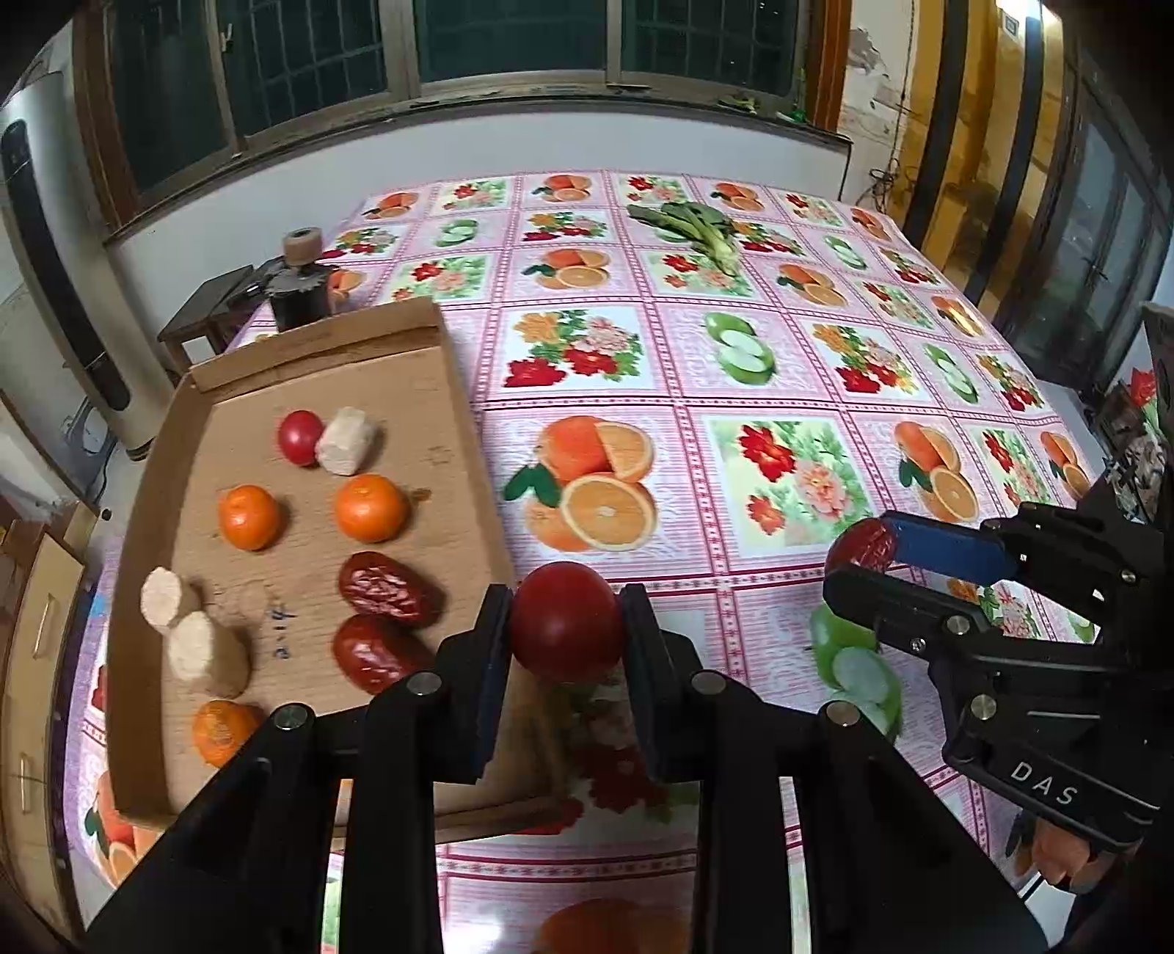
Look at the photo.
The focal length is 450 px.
Split the photo with one vertical cut so the pale cylindrical chunk located at [205, 654] and the dark red round fruit located at [564, 617] land in different parts: is the pale cylindrical chunk located at [205, 654] in the right or left part?
=> left
Which way should the pale cylindrical chunk located at [205, 654] be pushed to move it toward the middle of the photo, left or right?
=> right
